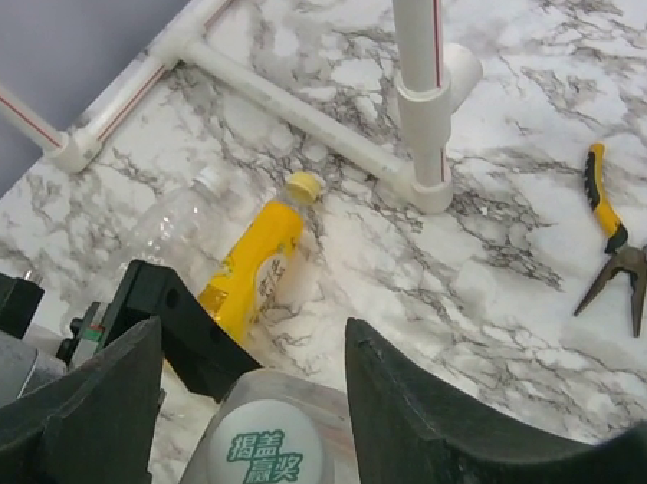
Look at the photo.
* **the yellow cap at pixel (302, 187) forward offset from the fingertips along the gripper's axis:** 30.4 cm
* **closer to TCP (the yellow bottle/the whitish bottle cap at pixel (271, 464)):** The whitish bottle cap
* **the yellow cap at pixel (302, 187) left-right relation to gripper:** Right
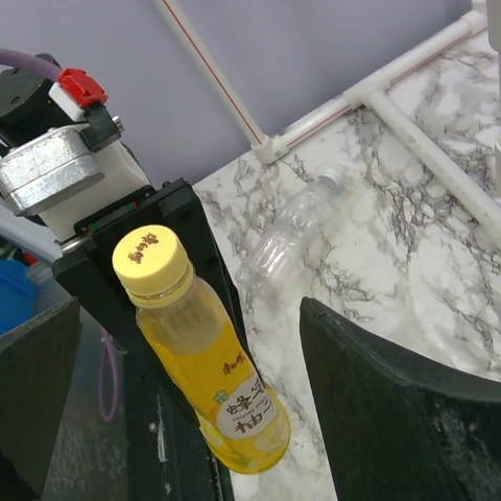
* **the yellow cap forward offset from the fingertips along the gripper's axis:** 2.0 cm
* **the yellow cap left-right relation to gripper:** Left
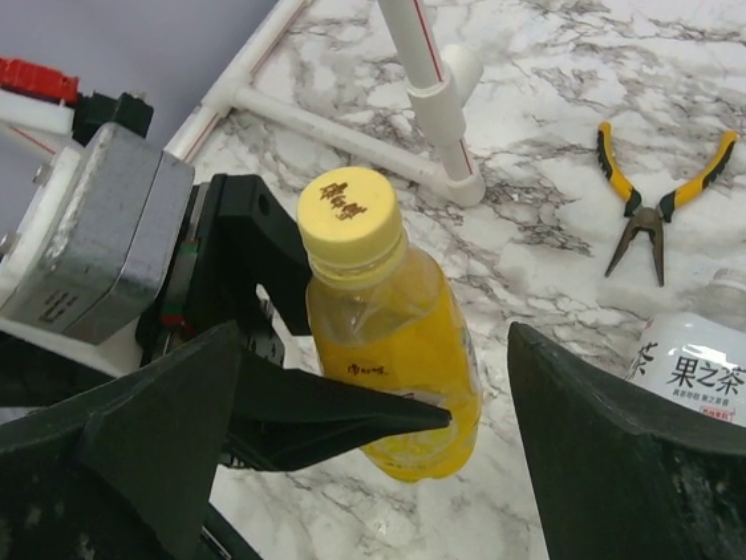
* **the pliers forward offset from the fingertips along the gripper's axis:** 23.3 cm
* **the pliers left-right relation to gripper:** Right
